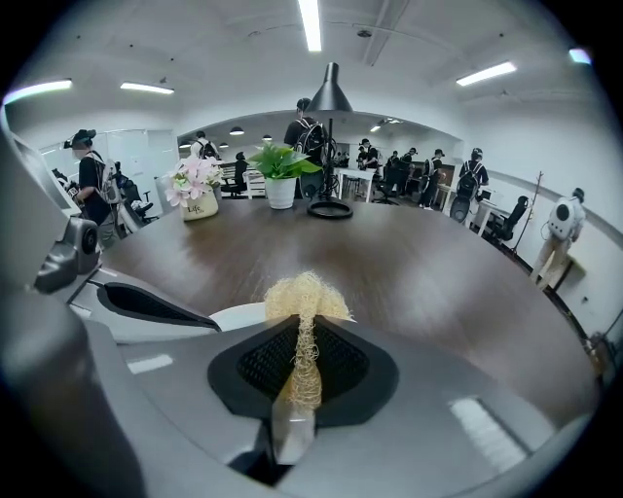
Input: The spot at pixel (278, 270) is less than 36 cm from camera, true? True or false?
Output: true
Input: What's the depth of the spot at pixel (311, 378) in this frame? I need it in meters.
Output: 0.092 m
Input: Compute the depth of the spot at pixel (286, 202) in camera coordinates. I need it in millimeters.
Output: 459 mm
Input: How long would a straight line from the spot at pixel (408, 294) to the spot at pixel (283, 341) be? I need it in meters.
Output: 0.165 m
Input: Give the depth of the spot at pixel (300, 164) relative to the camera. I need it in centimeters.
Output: 38.6 cm
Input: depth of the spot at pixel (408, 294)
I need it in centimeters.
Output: 16.5 cm
